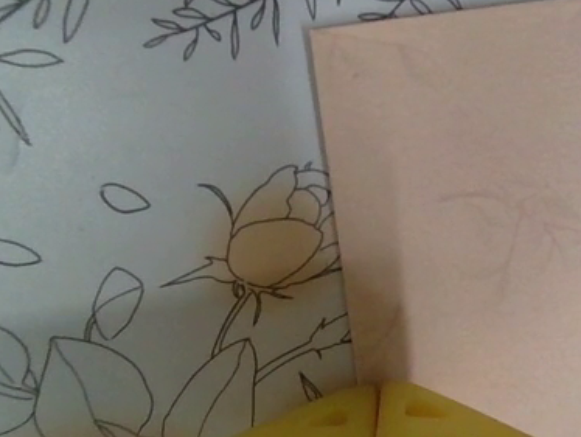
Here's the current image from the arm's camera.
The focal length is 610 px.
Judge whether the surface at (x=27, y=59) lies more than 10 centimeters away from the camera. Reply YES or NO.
NO
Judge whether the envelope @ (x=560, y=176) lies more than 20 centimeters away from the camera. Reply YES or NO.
NO
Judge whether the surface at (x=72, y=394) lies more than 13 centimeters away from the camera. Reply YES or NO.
NO
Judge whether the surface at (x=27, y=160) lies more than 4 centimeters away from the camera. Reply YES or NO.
YES
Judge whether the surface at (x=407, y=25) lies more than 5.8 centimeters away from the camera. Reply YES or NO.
YES
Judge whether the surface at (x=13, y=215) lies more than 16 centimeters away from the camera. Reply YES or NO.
NO
